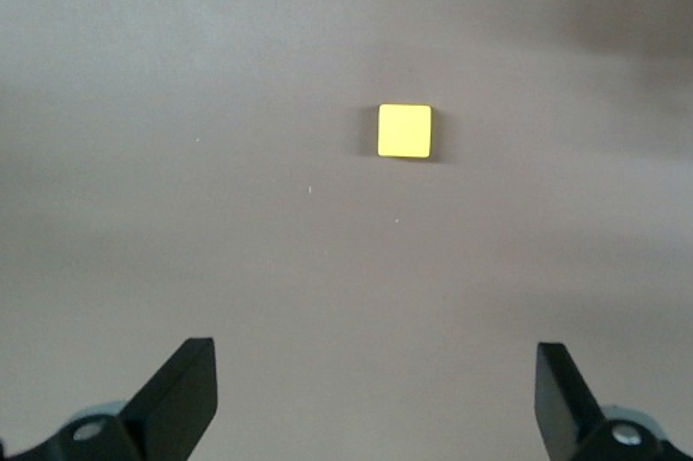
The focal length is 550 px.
the block at (x=405, y=130) how wide
[A] 24.7 centimeters
[B] 8.9 centimeters
[C] 14.8 centimeters
[D] 5.4 centimeters
D
Range to the block at (x=405, y=130)?
[A] 29.1 centimeters
[B] 16.3 centimeters
[C] 93.5 centimeters
[D] 52.2 centimeters
D
